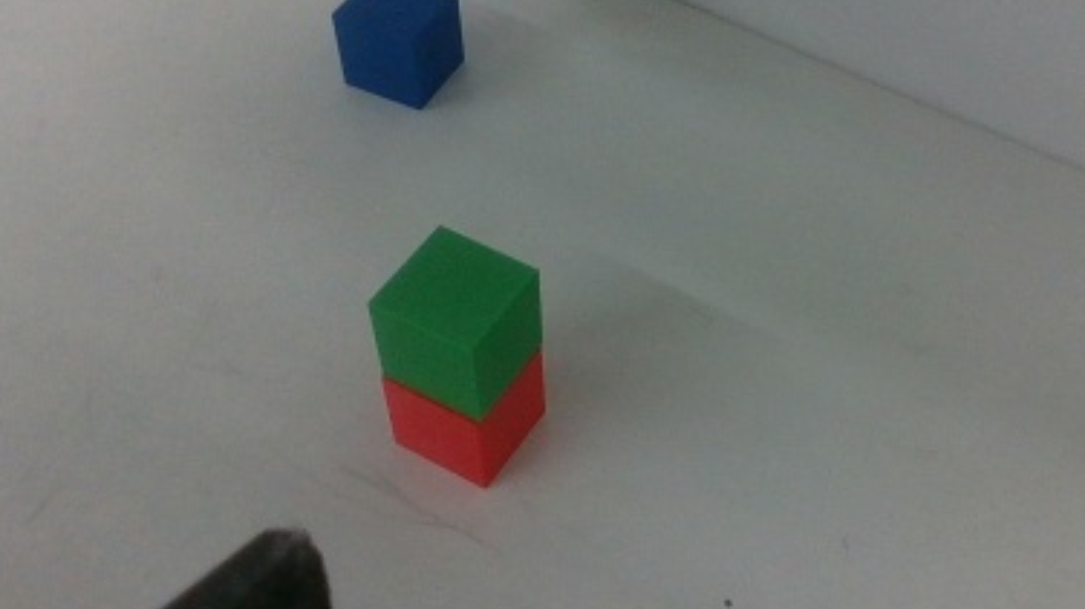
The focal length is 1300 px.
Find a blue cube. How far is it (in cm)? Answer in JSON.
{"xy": [402, 15], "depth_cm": 70.9}
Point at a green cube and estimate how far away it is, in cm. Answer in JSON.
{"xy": [451, 310], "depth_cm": 51.9}
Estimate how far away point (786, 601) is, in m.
0.559
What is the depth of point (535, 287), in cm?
53.9
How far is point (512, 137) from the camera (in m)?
0.727
